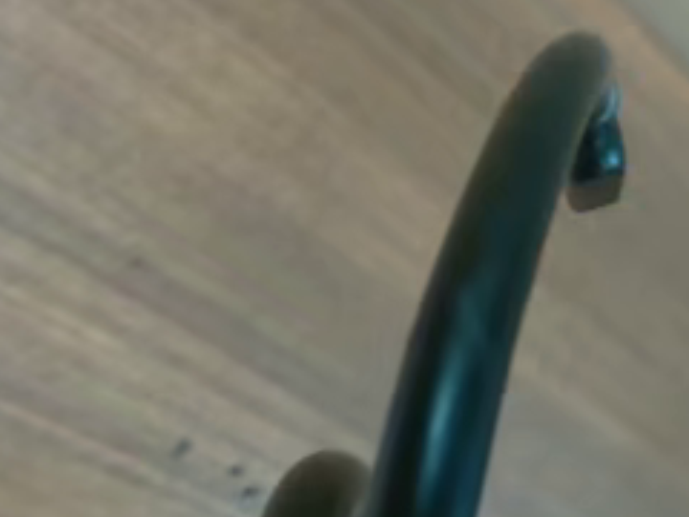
- quick check: the point at 443,1 or the point at 492,380 closer to cam?
- The point at 492,380
- Report the depth value at the point at 546,274. Answer in centimetres.
- 37.5 centimetres
- The point at 67,70 — depth in centimetres?
- 28.1 centimetres
- How much is the distance from the point at 443,1 to the point at 492,380 in centimetres?
- 31.8 centimetres
- Judging by depth only, is the point at 162,449 nearer to the viewer than the point at 653,193?
- Yes
- What's the depth of the point at 150,458 in this frame in centimetres?
- 27.2 centimetres
- Between the point at 67,70 and the point at 546,274, what's the distance in centimetres?
- 19.7 centimetres
